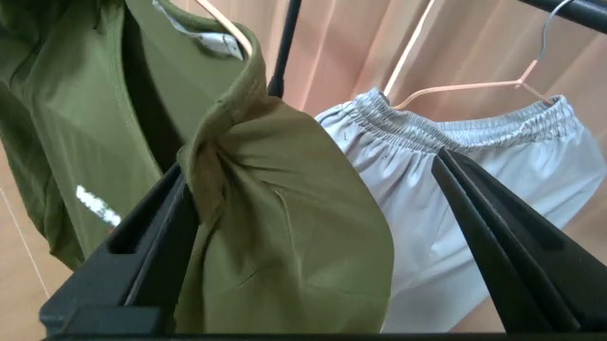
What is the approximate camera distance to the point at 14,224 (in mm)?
1120

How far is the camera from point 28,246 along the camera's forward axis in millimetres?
1080

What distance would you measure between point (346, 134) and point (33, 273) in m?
1.228

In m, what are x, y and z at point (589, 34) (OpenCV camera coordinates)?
(0.387, -0.186, 0.411)

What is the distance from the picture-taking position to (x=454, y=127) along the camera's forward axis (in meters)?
0.396

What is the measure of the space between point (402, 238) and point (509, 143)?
0.207m

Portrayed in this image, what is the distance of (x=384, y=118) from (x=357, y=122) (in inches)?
1.22

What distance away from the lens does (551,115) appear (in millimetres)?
364

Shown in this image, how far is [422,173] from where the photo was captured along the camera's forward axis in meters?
0.399

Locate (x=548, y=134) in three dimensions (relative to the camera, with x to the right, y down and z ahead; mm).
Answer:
(306, -47, 379)

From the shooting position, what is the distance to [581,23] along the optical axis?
40.4 cm

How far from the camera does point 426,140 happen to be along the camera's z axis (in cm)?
37.3

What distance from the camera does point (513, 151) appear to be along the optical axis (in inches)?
15.64

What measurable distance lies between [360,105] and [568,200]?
35.5 centimetres

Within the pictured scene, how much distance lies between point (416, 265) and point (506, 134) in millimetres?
275

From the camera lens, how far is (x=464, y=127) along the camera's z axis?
0.400m

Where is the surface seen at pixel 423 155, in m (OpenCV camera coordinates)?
(0.152, -0.021, 0.386)

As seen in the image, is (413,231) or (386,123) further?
(413,231)
